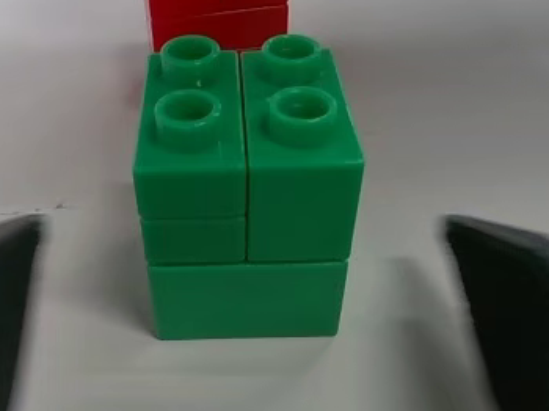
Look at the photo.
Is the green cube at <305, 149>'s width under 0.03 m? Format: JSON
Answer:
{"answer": true}
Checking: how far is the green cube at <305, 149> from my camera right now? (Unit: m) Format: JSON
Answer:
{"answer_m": 0.08}
